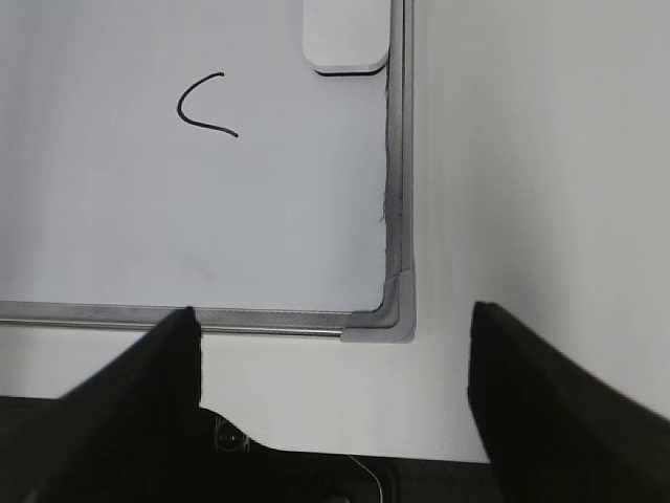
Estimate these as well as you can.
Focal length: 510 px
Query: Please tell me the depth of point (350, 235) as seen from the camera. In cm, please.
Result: That's 36.2cm.
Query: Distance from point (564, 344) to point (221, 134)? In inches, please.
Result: They're about 11.1in apart.
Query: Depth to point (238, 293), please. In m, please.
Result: Maybe 0.366m.
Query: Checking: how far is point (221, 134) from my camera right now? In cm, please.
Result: Estimated at 39.1cm.
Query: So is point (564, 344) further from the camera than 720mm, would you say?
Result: No
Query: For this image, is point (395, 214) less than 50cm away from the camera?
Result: Yes
